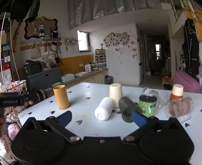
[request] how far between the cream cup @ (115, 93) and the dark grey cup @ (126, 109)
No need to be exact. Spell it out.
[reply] one hundred twenty-two millimetres
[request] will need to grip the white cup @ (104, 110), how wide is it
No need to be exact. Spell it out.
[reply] fifty-six millimetres
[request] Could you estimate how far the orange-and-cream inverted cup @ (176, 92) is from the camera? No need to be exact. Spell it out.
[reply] three hundred fifteen millimetres
